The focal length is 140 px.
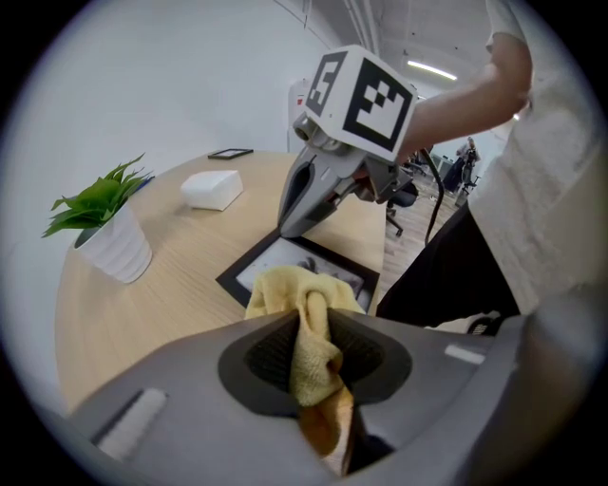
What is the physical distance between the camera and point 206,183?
22.5 cm

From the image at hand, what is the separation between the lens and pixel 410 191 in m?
1.270

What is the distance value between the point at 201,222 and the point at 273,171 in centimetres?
27.7

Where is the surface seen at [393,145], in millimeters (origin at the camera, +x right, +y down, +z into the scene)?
(67, -74, 87)

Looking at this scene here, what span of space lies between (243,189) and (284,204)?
0.683ft

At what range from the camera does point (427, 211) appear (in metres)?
1.875

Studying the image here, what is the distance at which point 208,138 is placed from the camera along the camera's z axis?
0.665m

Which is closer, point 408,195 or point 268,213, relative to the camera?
point 268,213

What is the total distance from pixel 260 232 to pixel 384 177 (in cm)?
17.9

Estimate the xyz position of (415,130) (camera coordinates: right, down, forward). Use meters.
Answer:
(0.100, -0.102, 0.092)

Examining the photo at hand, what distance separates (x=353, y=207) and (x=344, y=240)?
10.6 cm

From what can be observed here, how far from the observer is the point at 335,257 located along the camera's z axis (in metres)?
0.176

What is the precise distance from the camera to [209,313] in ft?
0.410

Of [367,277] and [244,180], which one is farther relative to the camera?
[244,180]

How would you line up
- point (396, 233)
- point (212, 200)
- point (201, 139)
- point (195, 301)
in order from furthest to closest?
1. point (396, 233)
2. point (201, 139)
3. point (212, 200)
4. point (195, 301)

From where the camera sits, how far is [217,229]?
8.54 inches

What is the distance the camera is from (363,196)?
15.9cm
